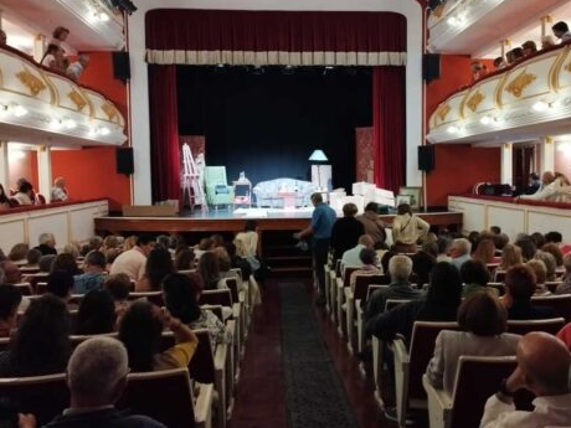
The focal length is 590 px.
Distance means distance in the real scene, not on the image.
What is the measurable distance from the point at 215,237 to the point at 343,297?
1.70 metres

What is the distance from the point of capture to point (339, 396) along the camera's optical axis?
13.2 ft

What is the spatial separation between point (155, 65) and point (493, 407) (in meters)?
12.1

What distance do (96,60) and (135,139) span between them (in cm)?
182

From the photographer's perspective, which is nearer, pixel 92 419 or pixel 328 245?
pixel 92 419

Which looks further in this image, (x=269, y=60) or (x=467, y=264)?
(x=269, y=60)

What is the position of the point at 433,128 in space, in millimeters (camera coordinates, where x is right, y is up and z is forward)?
(3203, 1850, 12524)

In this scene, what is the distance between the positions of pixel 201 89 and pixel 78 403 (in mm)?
14103

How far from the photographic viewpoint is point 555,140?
12775 mm

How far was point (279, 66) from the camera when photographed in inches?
564

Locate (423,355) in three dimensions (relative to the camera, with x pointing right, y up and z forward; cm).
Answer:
(69, -71, 292)

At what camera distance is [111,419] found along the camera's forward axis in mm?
1630

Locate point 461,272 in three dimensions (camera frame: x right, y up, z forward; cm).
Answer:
(111, -37, 367)

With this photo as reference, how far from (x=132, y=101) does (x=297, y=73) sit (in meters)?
4.50

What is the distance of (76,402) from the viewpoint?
166 cm

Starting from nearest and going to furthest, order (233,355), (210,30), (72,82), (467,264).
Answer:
(467,264)
(233,355)
(72,82)
(210,30)

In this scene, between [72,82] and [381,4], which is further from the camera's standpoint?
[381,4]

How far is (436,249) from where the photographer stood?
5.12m

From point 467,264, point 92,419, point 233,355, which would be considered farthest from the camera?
point 233,355

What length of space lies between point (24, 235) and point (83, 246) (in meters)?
2.18

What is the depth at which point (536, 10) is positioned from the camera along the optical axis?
10276mm

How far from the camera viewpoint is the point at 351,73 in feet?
47.2

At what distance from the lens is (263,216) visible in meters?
10.5
